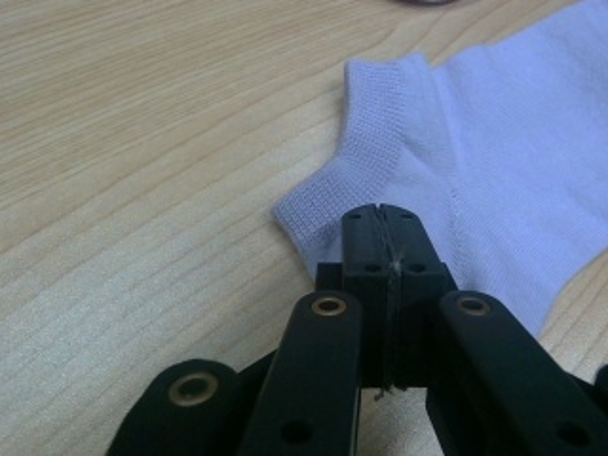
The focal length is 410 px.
1. Length of the straight line joining point column 456, row 50 and point column 38, row 289, in mm? Reply in plain English.
153 millimetres or so.
2. Which is more close to camera, point column 456, row 50 or point column 527, row 272? Reply in plain English.
The nearer one is point column 527, row 272.
3. What's the range from the camera to point column 553, row 181, in mm? Reply in plain English.
Roughly 123 millimetres from the viewpoint.
4. Please report the distance between the lens and point column 38, row 289. [mm] Reply in plain English.
I'd estimate 106 millimetres.
5. what is distance between point column 232, row 266 and point column 553, row 181
[mm] Reply in plain English.
I get 101 millimetres.
